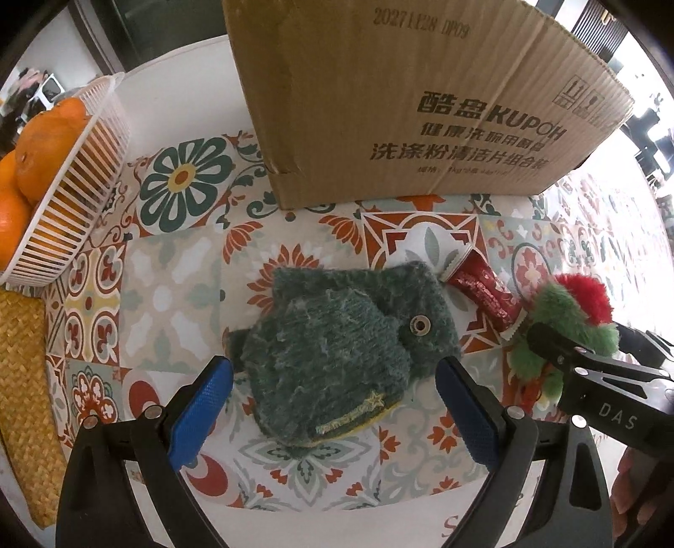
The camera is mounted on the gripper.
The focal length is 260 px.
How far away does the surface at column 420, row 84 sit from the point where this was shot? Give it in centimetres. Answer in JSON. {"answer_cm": 7.3}
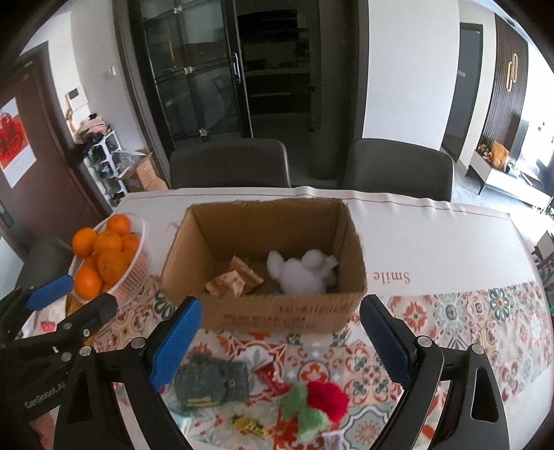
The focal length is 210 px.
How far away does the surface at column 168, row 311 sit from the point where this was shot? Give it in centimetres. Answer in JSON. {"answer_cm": 35.4}
